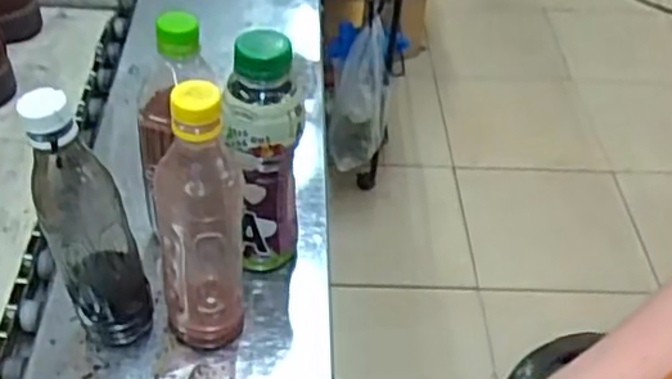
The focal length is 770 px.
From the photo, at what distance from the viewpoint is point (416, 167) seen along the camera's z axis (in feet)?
6.010

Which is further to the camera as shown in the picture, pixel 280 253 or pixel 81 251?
pixel 280 253

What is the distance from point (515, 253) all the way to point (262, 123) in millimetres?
1399

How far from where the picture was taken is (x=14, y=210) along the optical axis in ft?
2.291

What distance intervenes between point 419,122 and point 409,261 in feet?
1.050

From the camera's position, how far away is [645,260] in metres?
1.860

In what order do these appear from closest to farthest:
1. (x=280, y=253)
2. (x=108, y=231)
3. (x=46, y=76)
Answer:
(x=108, y=231) → (x=280, y=253) → (x=46, y=76)

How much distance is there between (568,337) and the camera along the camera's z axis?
1.477 m

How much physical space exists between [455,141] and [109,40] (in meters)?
1.115

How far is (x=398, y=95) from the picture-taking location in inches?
63.96

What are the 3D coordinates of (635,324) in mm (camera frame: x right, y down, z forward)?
(143, 65, 372)

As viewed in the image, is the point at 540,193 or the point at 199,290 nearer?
the point at 199,290

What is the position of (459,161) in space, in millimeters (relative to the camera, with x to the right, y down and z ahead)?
(293, -66, 1855)

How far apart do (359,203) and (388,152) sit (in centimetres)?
14.1

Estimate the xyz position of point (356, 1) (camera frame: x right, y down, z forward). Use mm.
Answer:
(41, -384, 1609)

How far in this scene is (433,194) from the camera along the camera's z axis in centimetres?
182.6

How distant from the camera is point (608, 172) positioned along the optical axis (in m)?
1.902

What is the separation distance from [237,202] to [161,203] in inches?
1.98

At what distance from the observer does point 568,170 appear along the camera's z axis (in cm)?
190.2

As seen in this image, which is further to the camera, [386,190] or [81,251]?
[386,190]

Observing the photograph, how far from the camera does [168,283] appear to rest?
1.775 feet

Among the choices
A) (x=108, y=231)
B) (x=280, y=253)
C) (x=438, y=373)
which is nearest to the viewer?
(x=108, y=231)

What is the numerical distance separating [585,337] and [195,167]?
120.5 cm
